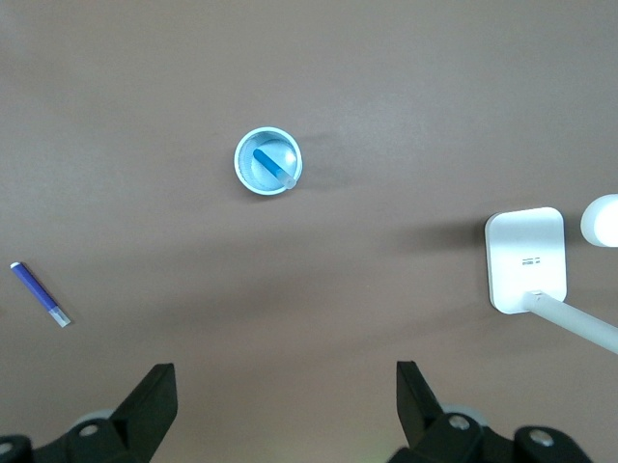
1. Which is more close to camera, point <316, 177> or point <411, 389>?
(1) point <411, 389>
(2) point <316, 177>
(1)
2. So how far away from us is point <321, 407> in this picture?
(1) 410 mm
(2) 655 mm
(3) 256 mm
(2)
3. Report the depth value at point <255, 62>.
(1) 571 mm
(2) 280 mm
(1)
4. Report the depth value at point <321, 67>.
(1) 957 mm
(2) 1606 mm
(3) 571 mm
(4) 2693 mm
(3)
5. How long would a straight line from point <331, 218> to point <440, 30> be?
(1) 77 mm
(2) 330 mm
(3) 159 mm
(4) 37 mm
(2)
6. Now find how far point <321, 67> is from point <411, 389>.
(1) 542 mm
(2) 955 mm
(1)
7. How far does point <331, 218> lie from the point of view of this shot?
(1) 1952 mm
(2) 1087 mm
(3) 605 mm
(3)
